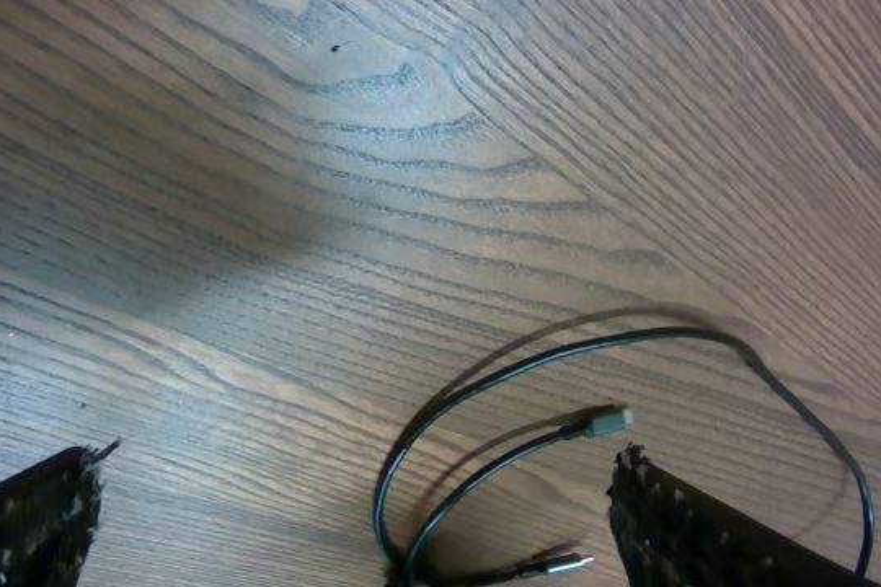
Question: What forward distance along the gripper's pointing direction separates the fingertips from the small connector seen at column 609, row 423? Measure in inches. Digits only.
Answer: 5.8

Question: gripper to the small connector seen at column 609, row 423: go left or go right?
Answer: right

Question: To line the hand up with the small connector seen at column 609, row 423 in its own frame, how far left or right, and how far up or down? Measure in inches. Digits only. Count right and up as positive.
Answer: [5.0, -4.3]

